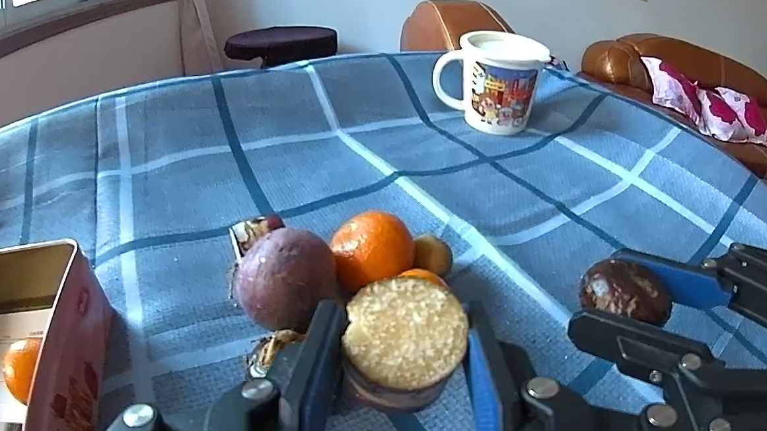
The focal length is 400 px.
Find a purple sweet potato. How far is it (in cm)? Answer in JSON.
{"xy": [285, 274], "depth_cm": 16.7}
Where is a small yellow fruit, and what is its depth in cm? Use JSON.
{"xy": [431, 251], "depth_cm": 21.7}
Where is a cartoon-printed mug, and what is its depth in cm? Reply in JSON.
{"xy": [501, 63], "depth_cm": 37.1}
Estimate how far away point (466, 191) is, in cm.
31.6
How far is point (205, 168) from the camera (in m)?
0.307
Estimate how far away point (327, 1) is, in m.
2.178
